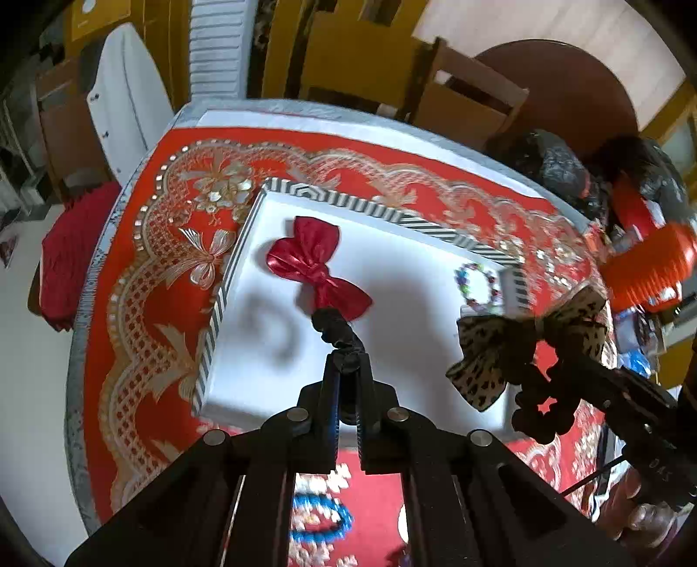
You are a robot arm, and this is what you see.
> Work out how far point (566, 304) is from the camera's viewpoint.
About 140 millimetres.
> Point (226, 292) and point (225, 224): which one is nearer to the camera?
Should be point (226, 292).
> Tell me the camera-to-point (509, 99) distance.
About 606 millimetres from the camera.
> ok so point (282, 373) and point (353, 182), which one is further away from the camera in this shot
Point (353, 182), I'd say.
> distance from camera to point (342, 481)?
Depth: 188 millimetres.
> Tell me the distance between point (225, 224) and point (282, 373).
approx 161 millimetres
